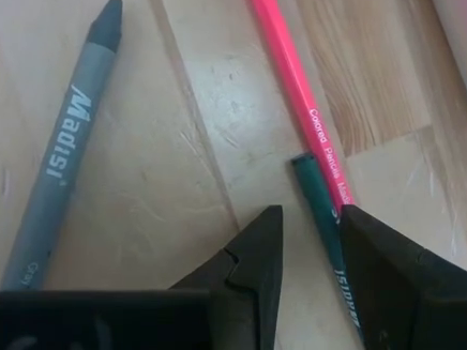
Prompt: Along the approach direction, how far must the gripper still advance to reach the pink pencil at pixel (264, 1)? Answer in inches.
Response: Approximately 1.1 inches.

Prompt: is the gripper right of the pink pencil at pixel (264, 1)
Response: Yes.

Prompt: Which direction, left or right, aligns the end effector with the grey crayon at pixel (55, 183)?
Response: Left.

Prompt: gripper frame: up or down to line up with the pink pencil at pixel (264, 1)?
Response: Up.

